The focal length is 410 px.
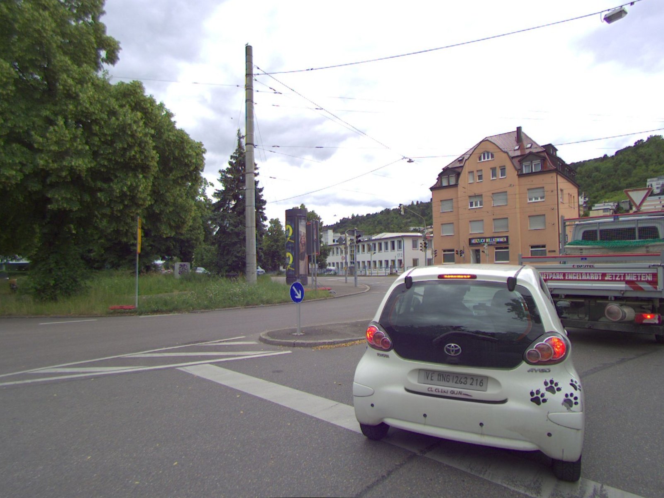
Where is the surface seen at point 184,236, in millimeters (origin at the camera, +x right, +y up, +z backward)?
(-13445, 1059, -36499)

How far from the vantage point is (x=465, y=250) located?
55.0m

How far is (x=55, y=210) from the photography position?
16.1m

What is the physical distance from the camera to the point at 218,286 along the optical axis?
749 inches

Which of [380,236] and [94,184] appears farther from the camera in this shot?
[380,236]

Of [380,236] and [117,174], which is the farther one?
[380,236]

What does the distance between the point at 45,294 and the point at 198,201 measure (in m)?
27.3

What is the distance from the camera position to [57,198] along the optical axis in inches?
549

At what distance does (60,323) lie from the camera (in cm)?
1079

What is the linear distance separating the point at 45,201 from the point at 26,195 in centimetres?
62

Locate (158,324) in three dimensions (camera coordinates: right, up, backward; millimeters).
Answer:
(-4452, -1858, -10248)

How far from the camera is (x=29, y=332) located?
9.28 meters

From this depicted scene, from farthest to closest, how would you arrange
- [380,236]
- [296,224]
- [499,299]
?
[380,236] > [296,224] > [499,299]

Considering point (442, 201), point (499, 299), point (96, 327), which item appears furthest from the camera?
point (442, 201)

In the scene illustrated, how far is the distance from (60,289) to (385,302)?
1708 cm

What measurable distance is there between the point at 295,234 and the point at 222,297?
10293mm

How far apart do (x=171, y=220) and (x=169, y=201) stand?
2.89 ft

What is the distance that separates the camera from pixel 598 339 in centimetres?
740

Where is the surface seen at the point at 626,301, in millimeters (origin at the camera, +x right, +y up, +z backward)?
(4902, -845, -7033)

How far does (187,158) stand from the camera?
18.3m

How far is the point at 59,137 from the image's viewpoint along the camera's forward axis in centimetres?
1334

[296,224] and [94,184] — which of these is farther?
[296,224]

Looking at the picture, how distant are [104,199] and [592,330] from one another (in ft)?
51.4
